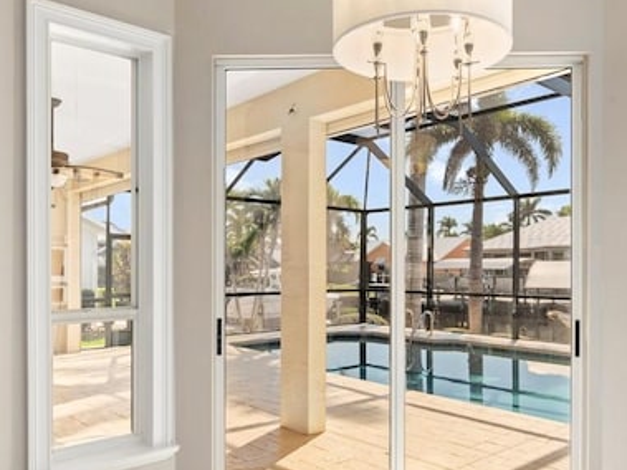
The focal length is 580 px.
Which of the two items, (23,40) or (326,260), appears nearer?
(23,40)

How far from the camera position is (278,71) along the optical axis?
307 cm

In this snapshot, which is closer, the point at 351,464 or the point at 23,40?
the point at 23,40

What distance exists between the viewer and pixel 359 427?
3.02 metres

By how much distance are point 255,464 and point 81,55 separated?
2208 millimetres

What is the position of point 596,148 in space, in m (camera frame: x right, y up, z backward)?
(1.39, 0.42, -2.81)

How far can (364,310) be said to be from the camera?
302cm

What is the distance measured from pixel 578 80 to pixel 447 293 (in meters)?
1.26

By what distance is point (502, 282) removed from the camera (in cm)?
292

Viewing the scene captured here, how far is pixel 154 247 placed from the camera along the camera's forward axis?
2.88m

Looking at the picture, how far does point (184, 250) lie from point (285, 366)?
79 centimetres

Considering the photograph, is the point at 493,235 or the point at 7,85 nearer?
the point at 7,85

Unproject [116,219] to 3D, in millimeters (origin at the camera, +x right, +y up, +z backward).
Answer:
(-959, 74, -2911)

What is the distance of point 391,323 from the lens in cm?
299

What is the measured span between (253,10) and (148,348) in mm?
1759

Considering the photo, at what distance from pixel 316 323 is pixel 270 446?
69 cm

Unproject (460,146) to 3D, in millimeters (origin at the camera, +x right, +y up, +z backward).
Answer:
(757, 451, -2968)

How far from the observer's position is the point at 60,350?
8.87ft

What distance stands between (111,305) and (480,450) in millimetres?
2016

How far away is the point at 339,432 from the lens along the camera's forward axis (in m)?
3.05

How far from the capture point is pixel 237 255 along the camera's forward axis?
3.04 meters
